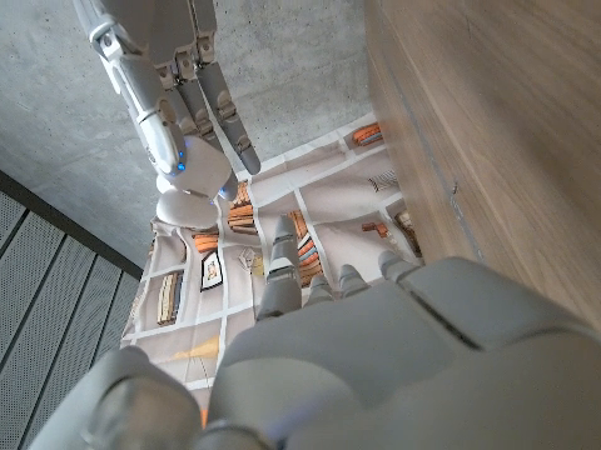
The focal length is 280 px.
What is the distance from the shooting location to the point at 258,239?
85.1 cm

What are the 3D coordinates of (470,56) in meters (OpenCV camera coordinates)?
(0.162, -0.150, 0.298)

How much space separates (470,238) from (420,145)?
0.645ft

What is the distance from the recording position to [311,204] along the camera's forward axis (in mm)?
868

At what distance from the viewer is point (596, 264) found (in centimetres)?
19.7

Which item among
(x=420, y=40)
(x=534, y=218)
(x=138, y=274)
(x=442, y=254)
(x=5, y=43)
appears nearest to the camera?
(x=534, y=218)

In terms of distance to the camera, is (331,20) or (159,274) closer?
(331,20)

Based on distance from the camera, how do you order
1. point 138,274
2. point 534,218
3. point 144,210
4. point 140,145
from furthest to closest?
point 138,274, point 144,210, point 140,145, point 534,218

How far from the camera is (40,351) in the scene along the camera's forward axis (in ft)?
3.55

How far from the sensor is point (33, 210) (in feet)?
3.78

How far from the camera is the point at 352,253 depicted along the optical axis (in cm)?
72.5

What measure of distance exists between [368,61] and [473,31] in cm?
66.8

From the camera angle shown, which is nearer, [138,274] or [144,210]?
[144,210]

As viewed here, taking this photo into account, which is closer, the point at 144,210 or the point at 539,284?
the point at 539,284

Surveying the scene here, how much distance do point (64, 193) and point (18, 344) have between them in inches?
24.48

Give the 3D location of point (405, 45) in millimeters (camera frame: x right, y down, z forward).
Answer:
(169, -274, 497)

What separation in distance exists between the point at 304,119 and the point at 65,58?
774mm

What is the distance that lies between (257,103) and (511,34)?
0.83m

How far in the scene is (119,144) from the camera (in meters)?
1.02

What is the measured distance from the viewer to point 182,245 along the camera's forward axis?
3.099 ft

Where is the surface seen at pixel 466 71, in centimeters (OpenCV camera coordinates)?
(16.5, -14.3, 31.0)

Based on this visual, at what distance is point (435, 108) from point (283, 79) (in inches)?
24.26

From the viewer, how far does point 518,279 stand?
288 mm
